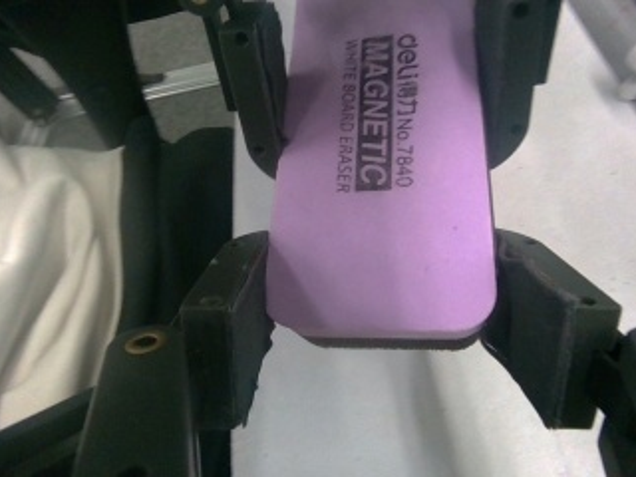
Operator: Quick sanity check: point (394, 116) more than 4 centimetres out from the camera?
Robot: yep
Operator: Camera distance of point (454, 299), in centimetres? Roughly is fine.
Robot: 8 centimetres.
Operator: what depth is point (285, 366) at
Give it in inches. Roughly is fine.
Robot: It's roughly 7 inches from the lens.
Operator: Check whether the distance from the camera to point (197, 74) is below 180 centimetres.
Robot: yep
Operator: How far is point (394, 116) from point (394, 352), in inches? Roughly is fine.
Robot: Roughly 4 inches in a straight line.
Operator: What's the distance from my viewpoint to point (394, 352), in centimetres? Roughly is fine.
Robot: Somewhere near 16 centimetres.
